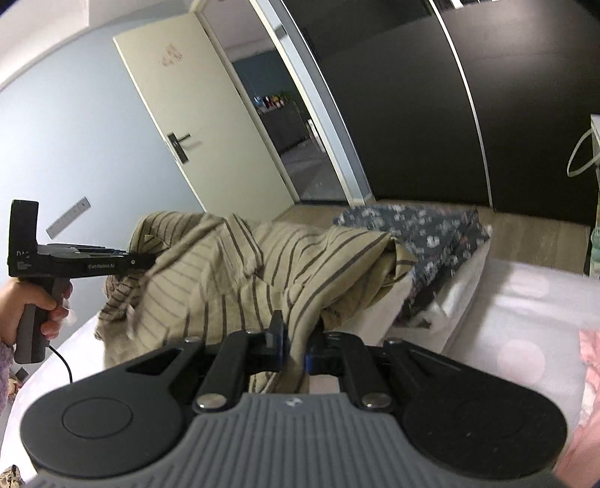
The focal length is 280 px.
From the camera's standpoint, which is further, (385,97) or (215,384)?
(385,97)

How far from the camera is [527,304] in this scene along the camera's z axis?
28.8cm

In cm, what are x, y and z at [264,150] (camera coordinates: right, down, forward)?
(-22.2, -75.4, 201.0)

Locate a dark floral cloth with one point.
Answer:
(420, 240)

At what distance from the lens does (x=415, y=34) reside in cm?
85.7

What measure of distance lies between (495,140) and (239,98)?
1697 mm

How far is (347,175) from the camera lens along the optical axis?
1.759m

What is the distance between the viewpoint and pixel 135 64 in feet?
4.611

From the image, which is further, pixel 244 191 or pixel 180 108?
pixel 244 191

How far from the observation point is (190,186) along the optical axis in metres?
1.798

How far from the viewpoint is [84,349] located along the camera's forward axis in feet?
2.881

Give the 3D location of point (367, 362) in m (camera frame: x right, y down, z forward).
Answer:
(0.021, 0.031, 0.072)

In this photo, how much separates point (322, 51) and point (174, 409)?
1.693 m

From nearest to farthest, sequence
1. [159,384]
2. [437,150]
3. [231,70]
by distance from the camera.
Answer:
[159,384] → [437,150] → [231,70]

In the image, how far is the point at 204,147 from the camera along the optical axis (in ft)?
5.816

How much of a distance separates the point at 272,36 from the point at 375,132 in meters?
0.915

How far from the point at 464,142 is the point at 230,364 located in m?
1.375

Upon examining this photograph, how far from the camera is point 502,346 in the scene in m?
0.268
